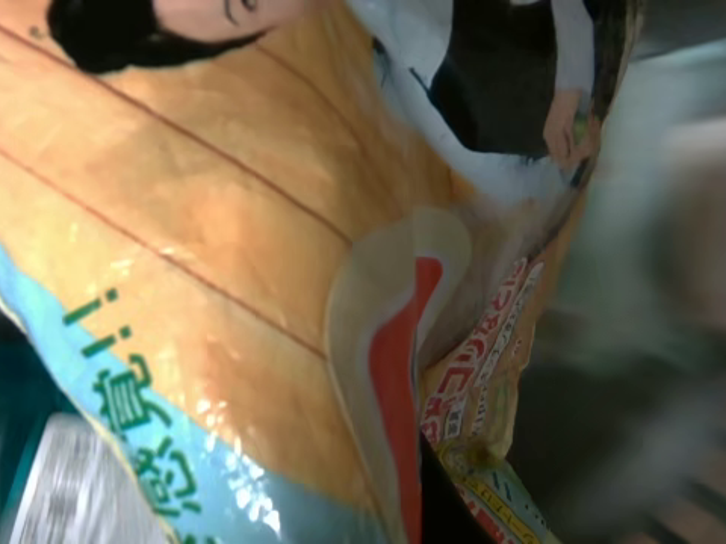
Point (716, 41) is at a depth of 6.8 inches.
The scene depth at point (394, 463) is 2.5 inches.
Point (619, 460) appears at a camera distance of 9.1 inches.
